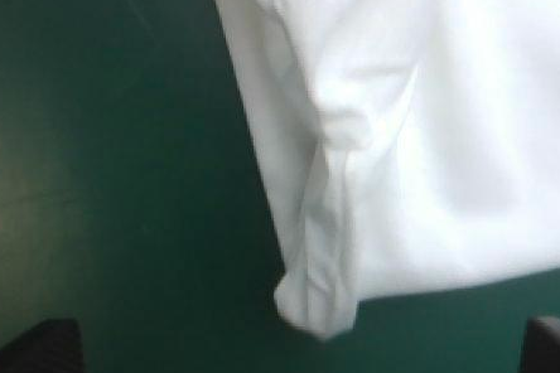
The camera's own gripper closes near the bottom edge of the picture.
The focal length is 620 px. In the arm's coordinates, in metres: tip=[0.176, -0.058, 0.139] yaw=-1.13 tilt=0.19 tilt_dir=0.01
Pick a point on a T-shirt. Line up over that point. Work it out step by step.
T-shirt: pixel (318, 306)
Where the gripper would land: (288, 275)
Offset right in the image ~ 0.008 m
Offset up in the image ~ -0.008 m
Image right, in the arm's axes = (cos(yaw), sin(yaw)) = (cos(-1.13), sin(-1.13)) = (0.427, -0.904)
Image up, in the arm's axes = (-sin(yaw), cos(yaw)) = (0.904, 0.427)
Move = offset right * image right + offset up * image up = 0.008 * (0.427, -0.904) + (-0.008) * (0.904, 0.427) = (-0.004, -0.011) m
Target = tip + move = (0.176, -0.058) + (-0.004, -0.011) = (0.172, -0.069) m
Distance to move = sqrt((-0.004)**2 + (-0.011)**2) = 0.012 m
Lined up already (within 0.02 m)? 0.012 < 0.02, so yes
